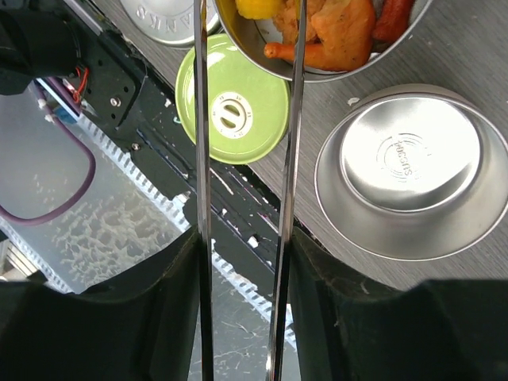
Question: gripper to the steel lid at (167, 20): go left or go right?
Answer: left

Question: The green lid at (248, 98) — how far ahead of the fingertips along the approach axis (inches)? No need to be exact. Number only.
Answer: 6

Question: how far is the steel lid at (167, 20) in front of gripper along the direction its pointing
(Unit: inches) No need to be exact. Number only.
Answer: 8

